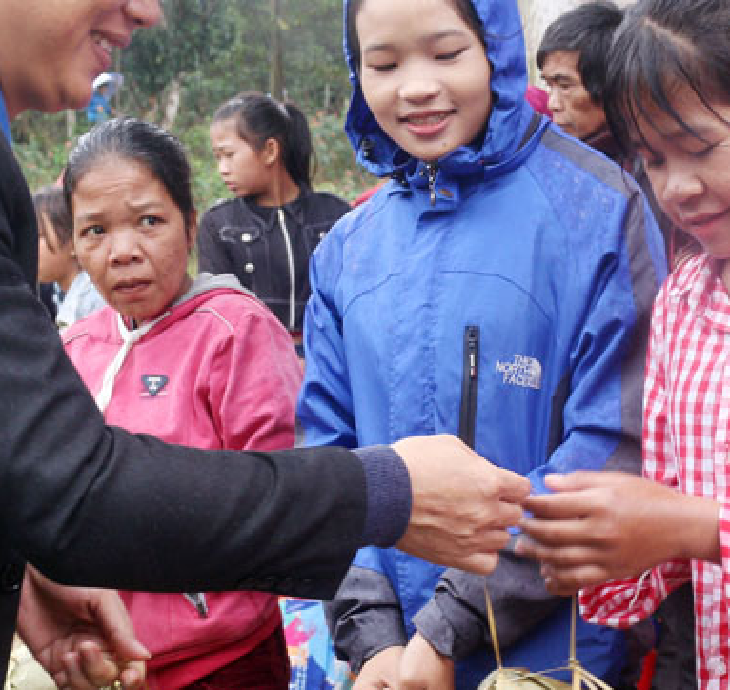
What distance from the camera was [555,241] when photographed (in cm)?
223

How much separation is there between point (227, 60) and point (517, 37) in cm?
1964

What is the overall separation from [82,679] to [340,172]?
76.8 ft

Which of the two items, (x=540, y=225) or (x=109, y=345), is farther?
(x=109, y=345)

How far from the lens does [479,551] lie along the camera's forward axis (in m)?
1.91

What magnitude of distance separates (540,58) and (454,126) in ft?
6.57

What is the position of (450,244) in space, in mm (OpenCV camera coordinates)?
(148, -174, 2300)

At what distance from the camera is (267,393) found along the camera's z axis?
112 inches

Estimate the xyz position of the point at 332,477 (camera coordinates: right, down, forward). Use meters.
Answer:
(-0.04, 0.17, 1.73)

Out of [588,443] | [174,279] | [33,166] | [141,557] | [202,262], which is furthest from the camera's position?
[33,166]

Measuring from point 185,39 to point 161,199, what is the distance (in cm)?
1747

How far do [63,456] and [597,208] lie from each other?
110 cm

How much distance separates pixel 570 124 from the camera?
4170 millimetres

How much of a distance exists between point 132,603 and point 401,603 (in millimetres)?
749

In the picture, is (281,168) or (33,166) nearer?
(281,168)

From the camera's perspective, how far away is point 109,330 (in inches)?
124

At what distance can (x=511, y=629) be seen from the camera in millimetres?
2166

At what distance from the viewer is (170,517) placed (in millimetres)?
1584

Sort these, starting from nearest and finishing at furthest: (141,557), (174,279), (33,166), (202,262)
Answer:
(141,557) → (174,279) → (202,262) → (33,166)

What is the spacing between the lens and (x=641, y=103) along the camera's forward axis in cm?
198

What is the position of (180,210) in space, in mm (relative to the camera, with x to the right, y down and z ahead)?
(-449, -326, 3166)

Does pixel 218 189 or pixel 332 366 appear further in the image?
pixel 218 189

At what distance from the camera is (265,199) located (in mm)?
5724
